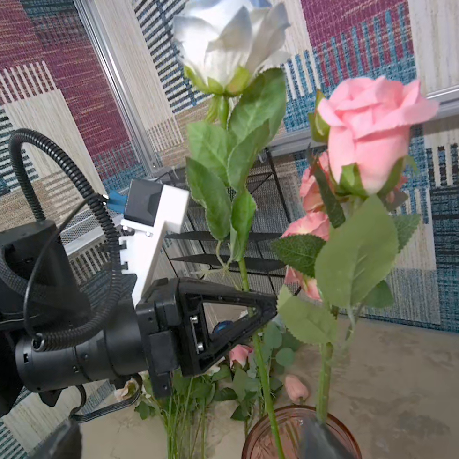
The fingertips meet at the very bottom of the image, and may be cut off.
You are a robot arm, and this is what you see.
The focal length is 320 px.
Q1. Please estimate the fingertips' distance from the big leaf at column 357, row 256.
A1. 16.9 cm

